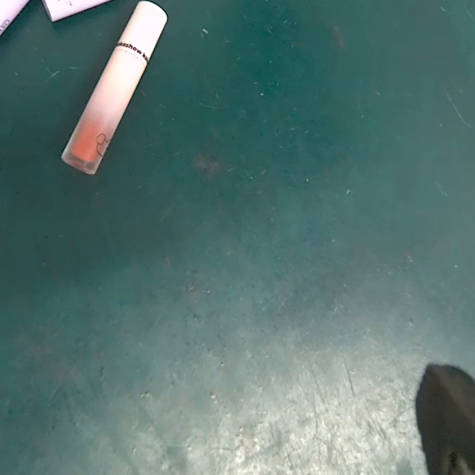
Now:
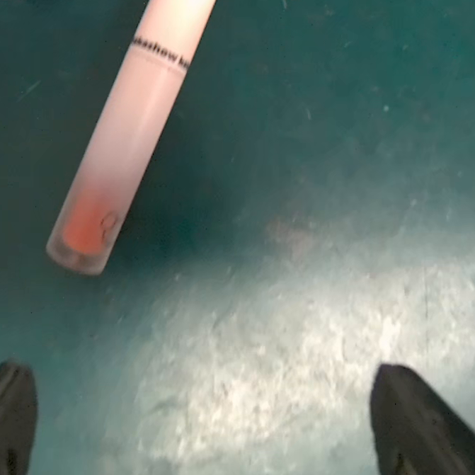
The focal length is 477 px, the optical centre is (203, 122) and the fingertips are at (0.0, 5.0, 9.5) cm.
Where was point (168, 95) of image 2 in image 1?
[137, 74]
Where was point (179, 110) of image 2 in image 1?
[141, 88]
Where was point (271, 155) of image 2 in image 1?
[195, 116]
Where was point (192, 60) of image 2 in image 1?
[150, 57]
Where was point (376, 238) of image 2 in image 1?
[259, 168]
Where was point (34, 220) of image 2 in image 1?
[52, 151]
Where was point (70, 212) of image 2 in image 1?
[76, 136]
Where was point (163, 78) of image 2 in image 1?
[135, 63]
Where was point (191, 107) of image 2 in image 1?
[148, 89]
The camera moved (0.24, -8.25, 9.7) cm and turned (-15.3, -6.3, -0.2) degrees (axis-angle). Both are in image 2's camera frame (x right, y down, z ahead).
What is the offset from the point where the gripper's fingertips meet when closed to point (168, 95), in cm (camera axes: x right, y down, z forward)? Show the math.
Match in image 1: (137, 74)
Lens distortion: small
With the camera's turn undone = (137, 74) rotated by (15.3, 6.3, 0.2) degrees = (188, -61)
Disparity in y = -61 - 95 = -156 px
Pixels from centre = -61 - 122 = -183 px
Depth = (focal length * move down - pixels from centre * move ahead) / disparity = (477 * (-8.25) - (-183) * 9.7) / (-156) = (-3935.25 - (-1775.1)) / (-156) = -2160.15 / (-156) = 13.8 cm
Right of the camera = (x - centre x) * depth / focal length = (168 - 203) * 13.8 / 477 = -1.0 cm
Down from the camera = (y - centre y) * depth / focal length = (95 - 122) * 13.8 / 477 = -0.8 cm
From the fingertips = (right, down, depth) - fingertips = (-1.0, -0.8, 13.8) - (0.0, 5.0, 9.5) = (-1.0, -5.8, 4.3) cm
Would closing now pinch that exact spot? no
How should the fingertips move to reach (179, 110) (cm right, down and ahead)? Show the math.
Match in image 1: (141, 88)
Lens distortion: small
With the camera's turn undone = (141, 88) rotated by (15.3, 6.3, 0.2) degrees = (192, -45)
Disparity in y = -45 - 110 = -155 px
Pixels from centre = -45 - 122 = -167 px
Depth = (focal length * move down - pixels from centre * move ahead) / disparity = (477 * (-8.25) - (-167) * 9.7) / (-155) = (-3935.25 - (-1619.9)) / (-155) = -2315.35 / (-155) = 14.9 cm
Right of the camera = (x - centre x) * depth / focal length = (179 - 203) * 14.9 / 477 = -0.7 cm
Down from the camera = (y - centre y) * depth / focal length = (110 - 122) * 14.9 / 477 = -0.4 cm
From the fingertips = (right, down, depth) - fingertips = (-0.7, -0.4, 14.9) - (0.0, 5.0, 9.5) = (-0.7, -5.4, 5.4) cm
Would closing now pinch that exact spot? no
